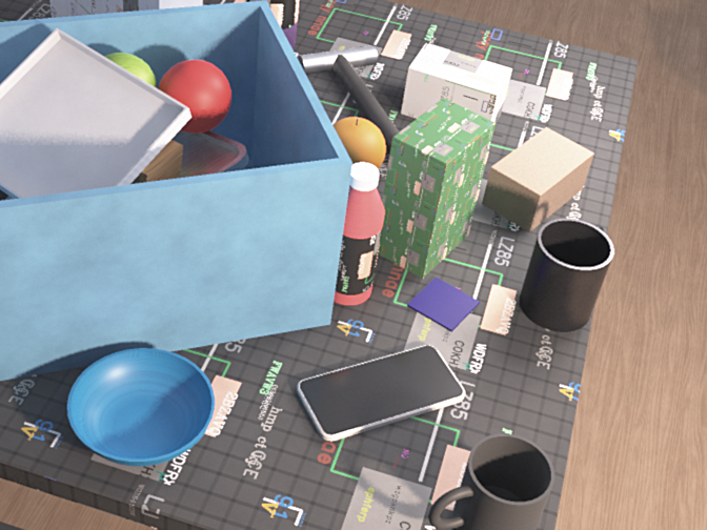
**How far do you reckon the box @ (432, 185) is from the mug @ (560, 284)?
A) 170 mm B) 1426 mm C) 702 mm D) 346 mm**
A

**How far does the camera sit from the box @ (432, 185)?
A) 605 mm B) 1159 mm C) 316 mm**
B

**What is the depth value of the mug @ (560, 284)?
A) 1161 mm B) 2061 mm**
A

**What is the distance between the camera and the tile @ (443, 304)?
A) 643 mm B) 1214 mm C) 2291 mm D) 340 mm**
B

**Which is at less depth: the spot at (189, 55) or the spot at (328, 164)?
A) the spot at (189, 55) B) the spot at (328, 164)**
B

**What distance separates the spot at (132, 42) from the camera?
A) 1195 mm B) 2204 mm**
A

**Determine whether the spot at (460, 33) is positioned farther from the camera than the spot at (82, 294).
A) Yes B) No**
A

